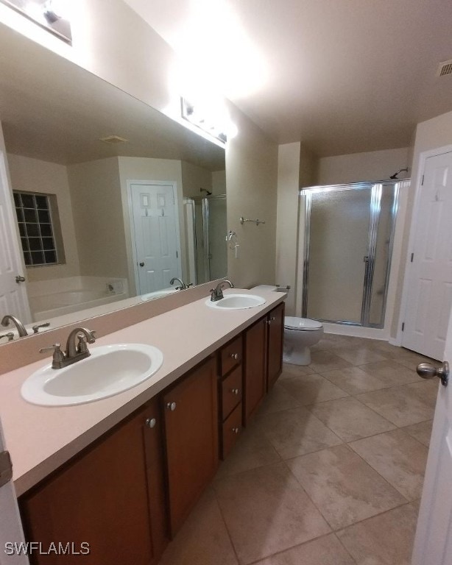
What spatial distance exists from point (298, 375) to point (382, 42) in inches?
95.6

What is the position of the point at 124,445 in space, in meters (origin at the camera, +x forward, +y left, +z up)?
(0.78, 0.30, -0.48)

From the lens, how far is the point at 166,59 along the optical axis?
1518 millimetres

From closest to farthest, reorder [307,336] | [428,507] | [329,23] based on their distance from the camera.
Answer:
[428,507] < [329,23] < [307,336]

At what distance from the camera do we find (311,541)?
1.15m

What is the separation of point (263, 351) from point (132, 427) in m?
1.14

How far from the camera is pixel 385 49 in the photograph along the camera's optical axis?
1.58 m

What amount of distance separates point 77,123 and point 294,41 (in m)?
1.29

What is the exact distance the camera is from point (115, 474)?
75 cm

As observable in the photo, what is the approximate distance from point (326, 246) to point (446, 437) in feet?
10.5

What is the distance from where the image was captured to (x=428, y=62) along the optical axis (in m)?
1.68

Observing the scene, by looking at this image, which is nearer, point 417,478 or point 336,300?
point 417,478

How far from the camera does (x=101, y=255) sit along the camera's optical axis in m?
1.30

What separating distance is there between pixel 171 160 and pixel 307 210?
218cm

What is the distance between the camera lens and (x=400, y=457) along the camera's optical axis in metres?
1.58

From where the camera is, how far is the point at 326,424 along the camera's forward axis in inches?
72.9

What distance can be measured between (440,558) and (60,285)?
149cm

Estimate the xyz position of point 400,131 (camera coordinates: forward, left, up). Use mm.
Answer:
(2799, -1825, 1586)

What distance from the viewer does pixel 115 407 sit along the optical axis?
2.43 ft

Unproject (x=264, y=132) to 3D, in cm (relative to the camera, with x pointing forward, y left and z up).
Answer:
(280, -40, 157)

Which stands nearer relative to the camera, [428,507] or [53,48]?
[428,507]

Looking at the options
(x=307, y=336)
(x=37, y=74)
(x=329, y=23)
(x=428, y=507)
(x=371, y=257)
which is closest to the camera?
(x=428, y=507)

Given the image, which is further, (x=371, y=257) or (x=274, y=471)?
(x=371, y=257)
